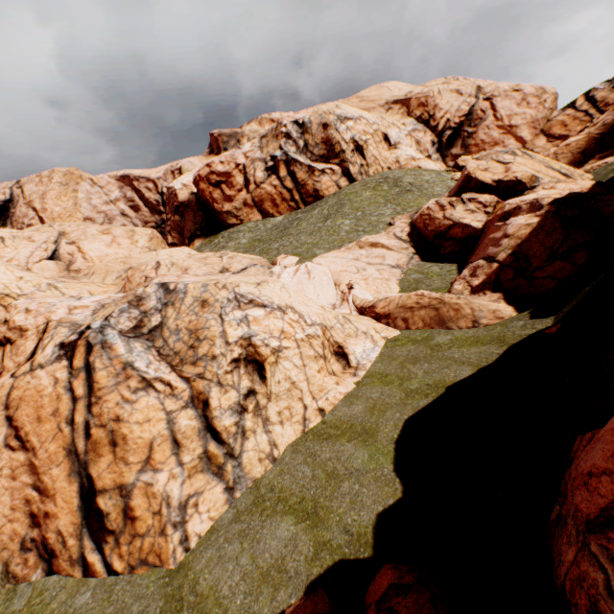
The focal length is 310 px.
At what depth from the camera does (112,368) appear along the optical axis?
1055 centimetres

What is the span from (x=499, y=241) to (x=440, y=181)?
31.1 metres

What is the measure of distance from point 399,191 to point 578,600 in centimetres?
4247

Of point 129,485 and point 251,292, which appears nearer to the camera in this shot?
point 129,485

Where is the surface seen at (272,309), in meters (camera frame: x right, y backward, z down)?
(-1.42, -12.84, 0.10)

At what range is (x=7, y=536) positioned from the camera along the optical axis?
34.2 ft

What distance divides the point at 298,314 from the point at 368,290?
28.8 ft

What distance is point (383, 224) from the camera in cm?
3256

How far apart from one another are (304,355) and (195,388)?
4343 mm

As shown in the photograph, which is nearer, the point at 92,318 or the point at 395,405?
the point at 395,405

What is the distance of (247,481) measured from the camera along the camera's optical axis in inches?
416

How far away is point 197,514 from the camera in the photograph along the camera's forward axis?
9.60m

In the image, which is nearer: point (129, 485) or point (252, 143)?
point (129, 485)

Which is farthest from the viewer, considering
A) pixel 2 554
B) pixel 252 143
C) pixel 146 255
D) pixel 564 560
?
pixel 252 143

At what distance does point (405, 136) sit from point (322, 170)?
21.3 meters

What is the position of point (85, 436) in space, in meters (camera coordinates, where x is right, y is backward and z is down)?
(-7.37, -10.23, 4.30)

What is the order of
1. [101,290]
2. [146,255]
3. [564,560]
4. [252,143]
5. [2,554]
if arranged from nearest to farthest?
[564,560], [2,554], [101,290], [146,255], [252,143]

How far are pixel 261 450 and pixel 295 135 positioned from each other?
5014 cm

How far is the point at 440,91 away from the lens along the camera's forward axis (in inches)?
2271

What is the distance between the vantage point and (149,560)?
9.17 metres

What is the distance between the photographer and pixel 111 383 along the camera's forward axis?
10.4 metres

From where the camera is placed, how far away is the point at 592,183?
2050 cm

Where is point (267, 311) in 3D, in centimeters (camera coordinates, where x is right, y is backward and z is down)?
(-164, -1266, 18)
